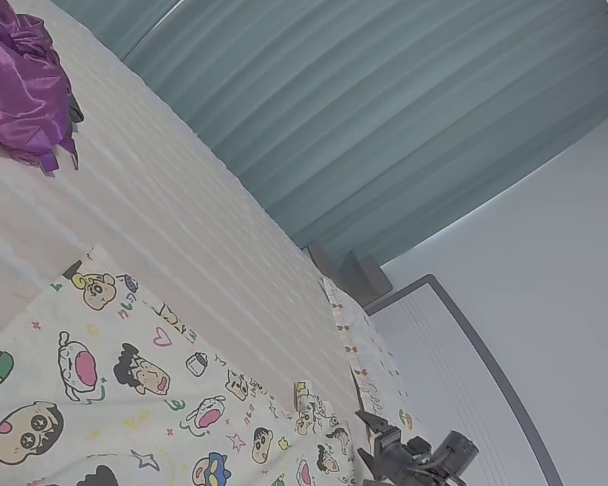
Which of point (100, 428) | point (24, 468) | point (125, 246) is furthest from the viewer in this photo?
point (125, 246)

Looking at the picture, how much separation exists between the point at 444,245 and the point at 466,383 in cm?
86.0

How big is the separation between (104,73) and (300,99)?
893 mm

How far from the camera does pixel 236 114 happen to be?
1429 mm

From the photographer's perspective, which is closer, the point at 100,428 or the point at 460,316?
the point at 100,428

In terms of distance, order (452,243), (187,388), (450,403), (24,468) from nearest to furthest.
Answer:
1. (24,468)
2. (187,388)
3. (450,403)
4. (452,243)

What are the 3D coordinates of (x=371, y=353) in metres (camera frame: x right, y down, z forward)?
(0.226, 0.338, 1.000)

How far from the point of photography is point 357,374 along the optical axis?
0.915 metres

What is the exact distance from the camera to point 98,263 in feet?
0.889

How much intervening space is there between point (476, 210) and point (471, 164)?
0.901 ft

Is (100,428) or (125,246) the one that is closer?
(100,428)

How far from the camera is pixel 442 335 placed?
52.97 inches

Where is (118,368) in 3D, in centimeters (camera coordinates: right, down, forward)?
(-15.0, 9.9, 21.7)

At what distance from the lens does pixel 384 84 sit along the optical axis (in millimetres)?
1504

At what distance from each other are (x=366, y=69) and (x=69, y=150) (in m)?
1.408

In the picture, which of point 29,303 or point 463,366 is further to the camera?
point 463,366

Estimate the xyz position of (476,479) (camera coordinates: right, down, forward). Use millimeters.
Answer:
(615, 692, 827)

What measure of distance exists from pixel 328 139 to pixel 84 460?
158.9 centimetres

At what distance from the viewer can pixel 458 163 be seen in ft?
5.762

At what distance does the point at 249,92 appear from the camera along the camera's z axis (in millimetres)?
1400

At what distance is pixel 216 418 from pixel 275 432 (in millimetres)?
112

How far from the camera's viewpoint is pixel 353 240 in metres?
1.906

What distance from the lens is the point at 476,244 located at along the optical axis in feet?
5.560
